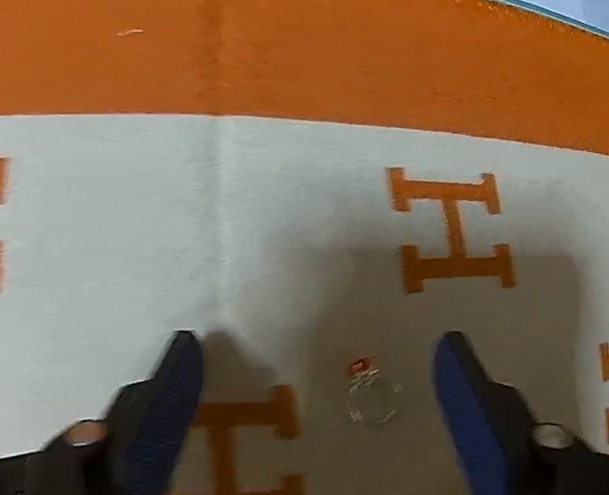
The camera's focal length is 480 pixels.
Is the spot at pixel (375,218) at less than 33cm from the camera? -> Yes.
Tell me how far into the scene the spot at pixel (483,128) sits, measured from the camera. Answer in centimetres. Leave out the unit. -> 17.8
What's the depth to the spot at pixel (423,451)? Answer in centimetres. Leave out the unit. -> 14.2
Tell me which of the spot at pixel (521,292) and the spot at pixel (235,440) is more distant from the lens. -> spot at pixel (521,292)
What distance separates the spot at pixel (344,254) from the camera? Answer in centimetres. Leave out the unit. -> 15.2
